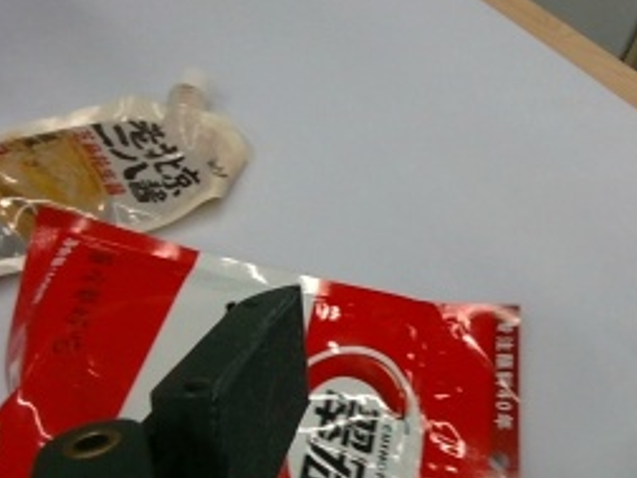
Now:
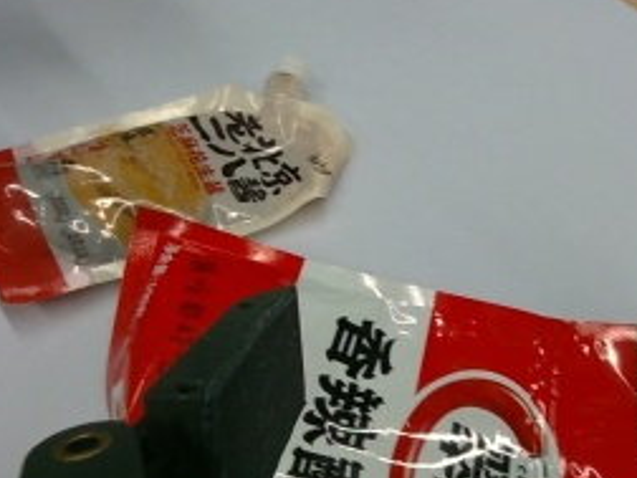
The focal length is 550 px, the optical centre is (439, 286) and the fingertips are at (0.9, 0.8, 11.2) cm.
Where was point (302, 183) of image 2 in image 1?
[200, 185]
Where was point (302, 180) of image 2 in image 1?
[200, 183]
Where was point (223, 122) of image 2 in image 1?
[127, 130]
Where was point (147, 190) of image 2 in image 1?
[49, 191]
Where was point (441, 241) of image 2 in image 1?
[327, 235]
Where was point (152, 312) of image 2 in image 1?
[49, 298]
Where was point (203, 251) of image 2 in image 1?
[102, 245]
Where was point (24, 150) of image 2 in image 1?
out of view
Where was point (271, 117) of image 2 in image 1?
[174, 126]
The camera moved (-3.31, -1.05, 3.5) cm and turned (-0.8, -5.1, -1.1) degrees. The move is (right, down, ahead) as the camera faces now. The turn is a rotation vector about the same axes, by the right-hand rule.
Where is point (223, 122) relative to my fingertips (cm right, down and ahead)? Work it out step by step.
Same point in image 1: (127, 130)
Lens distortion: small, but the point shifts too little to triangulate reliably
Depth ≈ 27.2 cm
Right of the camera = (x - centre x) × depth / focal length = (223 - 439) × 27.2 / 550 = -10.7 cm
Down from the camera = (y - centre y) × depth / focal length = (122 - 286) × 27.2 / 550 = -8.1 cm
Offset = (right, down, depth) - fingertips = (-10.7, -8.1, 27.2) - (0.9, 0.8, 11.2) = (-11.6, -8.9, 16.0) cm
Between the fingers? no
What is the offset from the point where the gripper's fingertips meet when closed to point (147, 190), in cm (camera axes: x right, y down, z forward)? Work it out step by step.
Same point in image 1: (49, 191)
Lens distortion: small, but the point shifts too little to triangulate reliably
Depth ≈ 22.9 cm
Right of the camera = (x - centre x) × depth / focal length = (147 - 439) × 22.9 / 550 = -12.2 cm
Down from the camera = (y - centre y) × depth / focal length = (190 - 286) × 22.9 / 550 = -4.0 cm
Offset = (right, down, depth) - fingertips = (-12.2, -4.0, 22.9) - (0.9, 0.8, 11.2) = (-13.1, -4.8, 11.7) cm
Between the fingers? no
